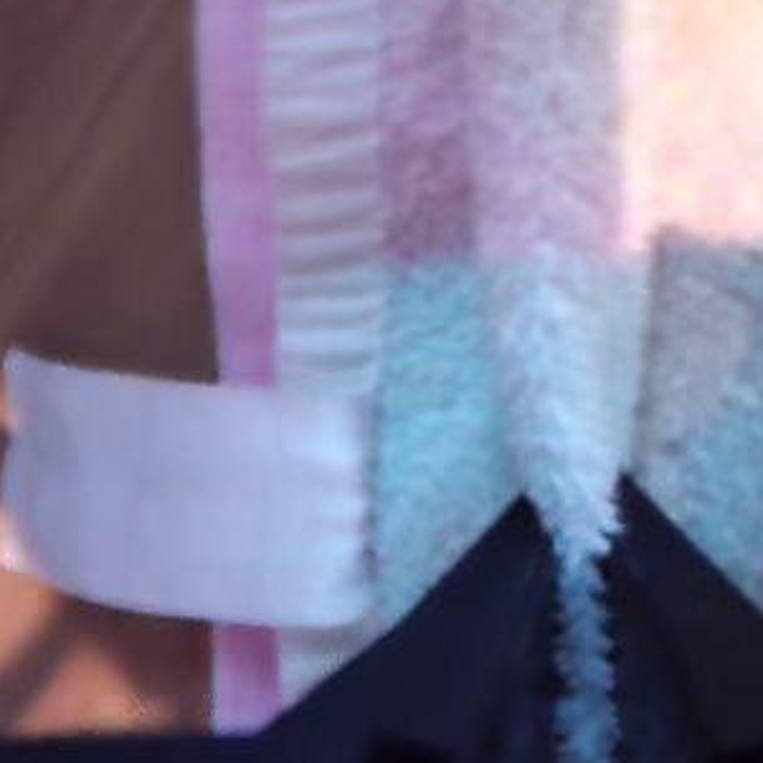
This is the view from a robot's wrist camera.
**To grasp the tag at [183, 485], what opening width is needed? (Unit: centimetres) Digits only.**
3.1

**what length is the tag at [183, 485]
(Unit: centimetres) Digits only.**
4.8

